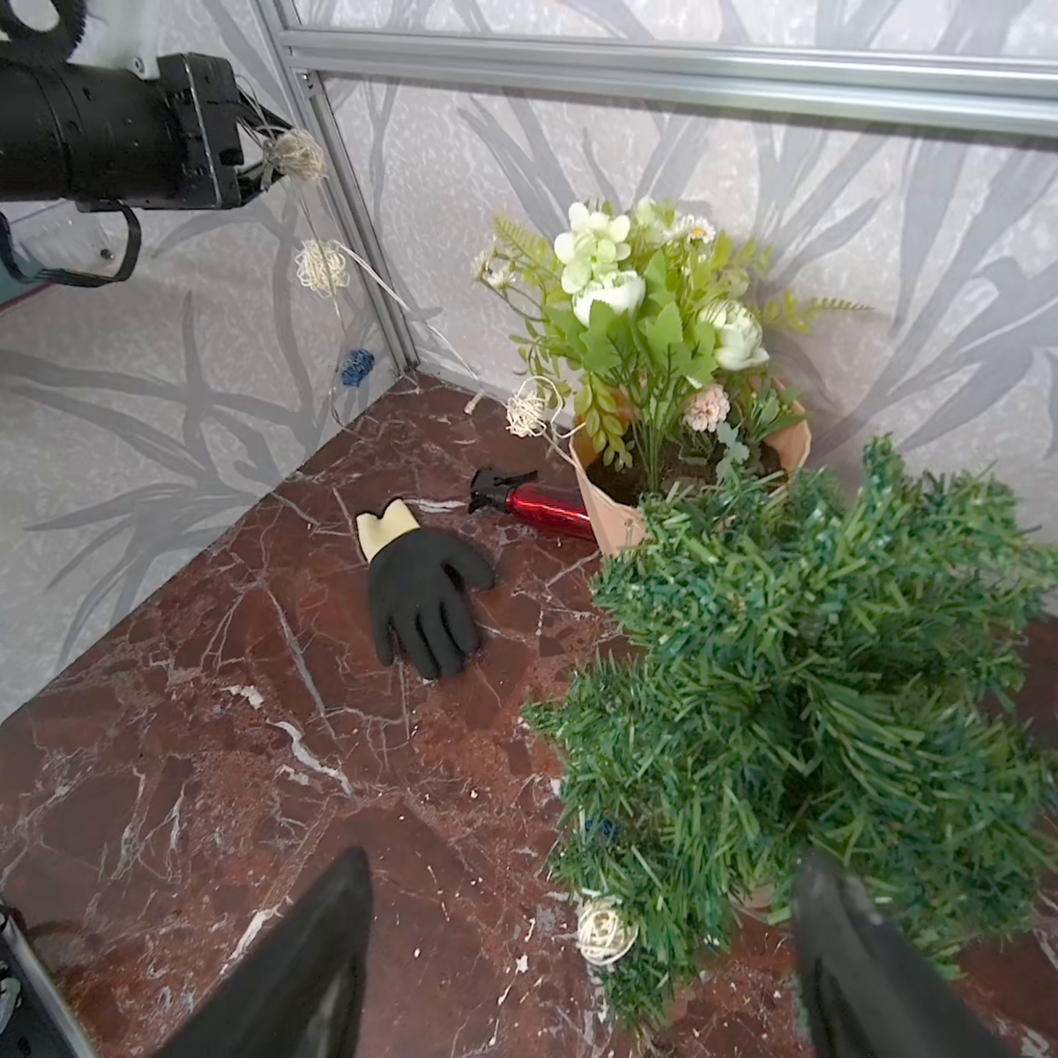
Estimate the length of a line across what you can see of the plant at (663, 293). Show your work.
Real size ~ 17.8 cm
Opposite edges: (583, 422), (708, 221)
Apparent size = sqrt((708 - 583)**2 + (422 - 221)**2) = 237 px
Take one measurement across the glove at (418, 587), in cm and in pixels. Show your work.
Real size ~ 13.3 cm
Opposite edges: (368, 596), (494, 576)
Apparent size = sqrt((494 - 368)**2 + (596 - 576)**2) = 128 px
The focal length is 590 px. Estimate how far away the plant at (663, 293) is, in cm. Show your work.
Depth = focal length * real size / apparent size = 590 * 17.8 / 237 = 44.3 cm
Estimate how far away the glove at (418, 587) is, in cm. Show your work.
Depth = focal length * real size / apparent size = 590 * 13.3 / 128 = 61.3 cm
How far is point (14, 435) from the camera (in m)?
0.610
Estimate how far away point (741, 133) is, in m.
0.488
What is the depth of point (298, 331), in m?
0.821
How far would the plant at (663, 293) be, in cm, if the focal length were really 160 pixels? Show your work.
Depth = focal length * real size / apparent size = 160 * 17.8 / 237 = 12.0 cm
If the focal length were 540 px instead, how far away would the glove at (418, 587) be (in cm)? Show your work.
Depth = focal length * real size / apparent size = 540 * 13.3 / 128 = 56.1 cm
